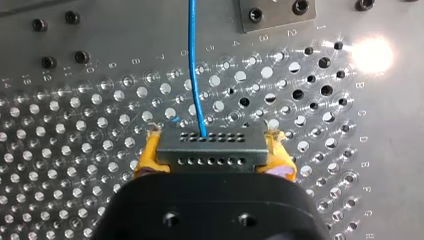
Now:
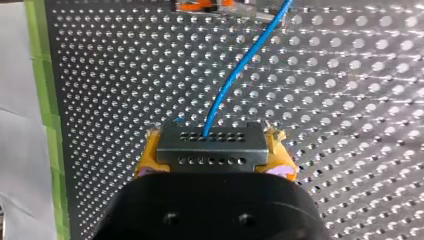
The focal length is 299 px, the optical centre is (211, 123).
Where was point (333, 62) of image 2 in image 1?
[8, 156]
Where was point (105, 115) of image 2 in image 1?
out of view
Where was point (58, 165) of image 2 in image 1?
out of view
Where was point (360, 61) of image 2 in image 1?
[29, 151]
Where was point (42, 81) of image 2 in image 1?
out of view
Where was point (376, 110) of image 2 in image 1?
[63, 195]
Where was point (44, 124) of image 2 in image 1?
out of view
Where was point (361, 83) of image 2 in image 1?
[40, 172]
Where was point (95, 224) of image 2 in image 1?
out of view
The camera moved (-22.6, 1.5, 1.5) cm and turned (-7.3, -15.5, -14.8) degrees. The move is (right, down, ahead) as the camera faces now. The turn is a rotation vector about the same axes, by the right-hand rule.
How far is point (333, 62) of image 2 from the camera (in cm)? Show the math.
Match in image 1: (8, 156)
Lens distortion: small
Corrected for the turn = (8, 156) rotated by (7.3, 15.5, 14.8) degrees = (112, 79)
Parallax in x = 112 - 333 = -221 px
Pixels from centre = 112 - 211 = -99 px
Depth = (focal length * move right - pixels from centre * move ahead) / parallax = (299 * (-22.6) - (-99) * 1.5) / (-221) = (-6757.4 - (-148.5)) / (-221) = -6608.9 / (-221) = 29.9 cm
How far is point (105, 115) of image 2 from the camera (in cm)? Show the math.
Match in image 1: out of view, so can't triangulate
Depth by eye ≈ 47.5 cm
